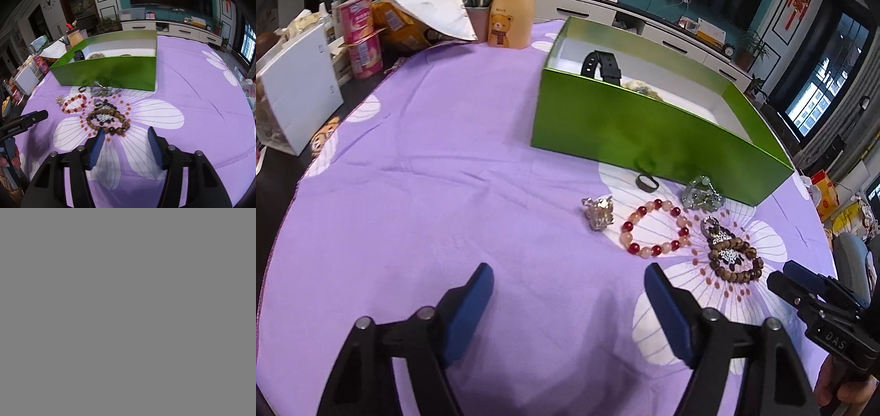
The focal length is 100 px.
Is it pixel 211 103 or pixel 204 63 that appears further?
pixel 204 63

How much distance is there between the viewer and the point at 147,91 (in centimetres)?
19.0

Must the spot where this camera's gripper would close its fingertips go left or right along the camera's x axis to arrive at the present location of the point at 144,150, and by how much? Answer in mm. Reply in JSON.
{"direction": "right", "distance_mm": 25}

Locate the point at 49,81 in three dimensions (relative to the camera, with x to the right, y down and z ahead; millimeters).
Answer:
(-321, -95, 307)

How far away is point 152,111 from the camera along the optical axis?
162 mm

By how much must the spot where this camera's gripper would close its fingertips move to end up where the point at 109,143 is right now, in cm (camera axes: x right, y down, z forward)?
(-2.7, 2.4, 1.2)

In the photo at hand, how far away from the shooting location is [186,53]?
0.879ft

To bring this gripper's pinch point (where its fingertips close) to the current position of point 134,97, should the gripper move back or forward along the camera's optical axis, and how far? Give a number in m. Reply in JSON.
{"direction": "forward", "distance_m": 0.056}

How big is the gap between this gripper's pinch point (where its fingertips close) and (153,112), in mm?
60

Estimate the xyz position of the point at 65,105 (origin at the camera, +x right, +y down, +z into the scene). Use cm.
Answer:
(-14.6, 0.2, 20.4)

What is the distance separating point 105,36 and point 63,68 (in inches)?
8.05

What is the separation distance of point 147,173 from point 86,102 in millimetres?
174

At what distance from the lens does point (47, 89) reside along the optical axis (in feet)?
0.889

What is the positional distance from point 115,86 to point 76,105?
0.315 ft

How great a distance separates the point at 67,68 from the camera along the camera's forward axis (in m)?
0.187

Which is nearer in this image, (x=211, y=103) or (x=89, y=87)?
(x=211, y=103)

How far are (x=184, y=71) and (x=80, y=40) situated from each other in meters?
0.445

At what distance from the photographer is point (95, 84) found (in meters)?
0.195

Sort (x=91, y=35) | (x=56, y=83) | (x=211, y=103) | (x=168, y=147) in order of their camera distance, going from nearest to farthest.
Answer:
(x=168, y=147) < (x=211, y=103) < (x=56, y=83) < (x=91, y=35)

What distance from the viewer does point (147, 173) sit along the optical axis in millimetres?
106

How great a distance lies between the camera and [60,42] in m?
0.383

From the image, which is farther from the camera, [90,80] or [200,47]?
[200,47]

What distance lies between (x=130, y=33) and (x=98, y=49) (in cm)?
14.9

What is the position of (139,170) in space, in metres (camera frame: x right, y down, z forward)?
(0.018, 0.090, 0.111)

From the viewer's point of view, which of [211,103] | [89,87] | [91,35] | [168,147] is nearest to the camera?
[168,147]

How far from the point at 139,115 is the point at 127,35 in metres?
0.275

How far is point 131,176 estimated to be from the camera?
10.7cm
